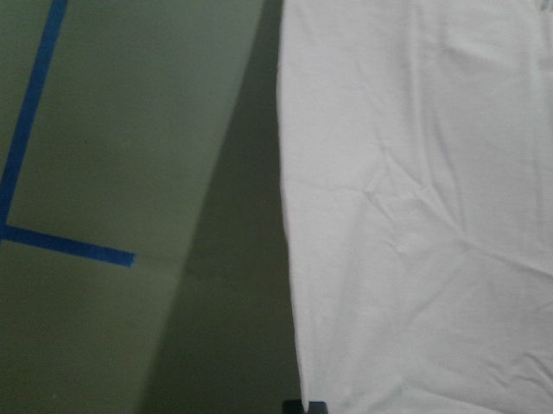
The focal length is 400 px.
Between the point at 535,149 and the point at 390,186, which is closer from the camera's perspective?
the point at 390,186

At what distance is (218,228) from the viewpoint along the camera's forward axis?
31.1 centimetres

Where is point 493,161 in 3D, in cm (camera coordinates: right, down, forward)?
(18.1, -4.0, 33.5)

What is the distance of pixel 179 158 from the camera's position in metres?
0.306

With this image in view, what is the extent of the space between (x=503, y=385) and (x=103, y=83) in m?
0.380

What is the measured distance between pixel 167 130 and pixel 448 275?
0.801 ft

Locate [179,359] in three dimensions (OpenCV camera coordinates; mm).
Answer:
(-75, 115, 308)

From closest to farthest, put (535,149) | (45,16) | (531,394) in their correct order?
(45,16) < (531,394) < (535,149)

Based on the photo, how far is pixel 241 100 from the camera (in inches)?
12.22

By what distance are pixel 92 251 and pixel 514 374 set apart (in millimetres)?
336

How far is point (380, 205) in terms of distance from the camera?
0.306 m

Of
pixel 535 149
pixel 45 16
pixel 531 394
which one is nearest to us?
pixel 45 16

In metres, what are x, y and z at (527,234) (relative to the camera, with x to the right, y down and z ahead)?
(0.209, 0.021, 0.335)

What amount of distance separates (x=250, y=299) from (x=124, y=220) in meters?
0.113

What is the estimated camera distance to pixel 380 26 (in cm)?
31.9

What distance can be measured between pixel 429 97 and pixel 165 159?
21.6 cm

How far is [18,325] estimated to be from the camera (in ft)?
0.959

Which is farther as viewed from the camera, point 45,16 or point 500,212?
point 500,212

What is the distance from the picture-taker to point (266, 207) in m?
0.314

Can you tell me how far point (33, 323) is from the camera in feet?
0.963

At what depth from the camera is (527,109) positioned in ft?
1.110

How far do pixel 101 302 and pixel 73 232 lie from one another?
2.21 inches

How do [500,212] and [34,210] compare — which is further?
[500,212]
